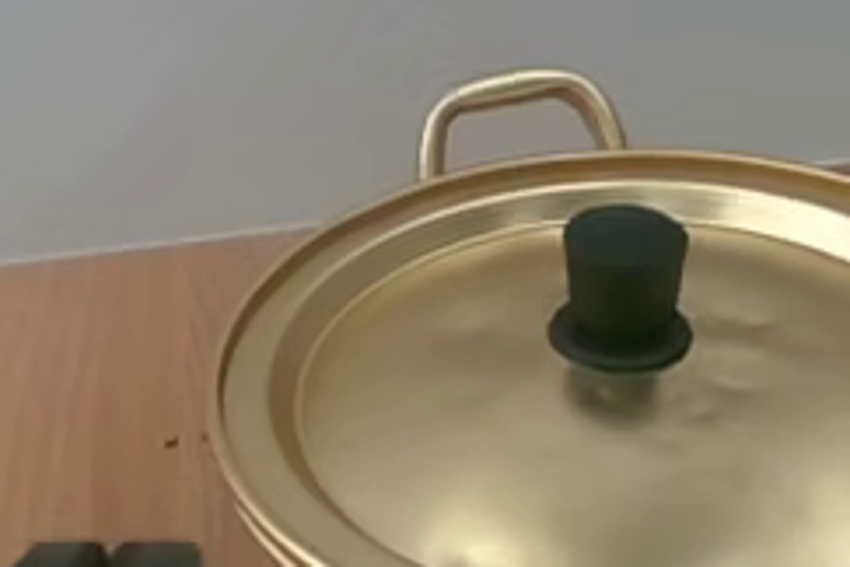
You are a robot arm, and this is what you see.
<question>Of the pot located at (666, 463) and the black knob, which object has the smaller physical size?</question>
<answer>the black knob</answer>
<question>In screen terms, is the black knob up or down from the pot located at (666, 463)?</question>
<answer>up</answer>
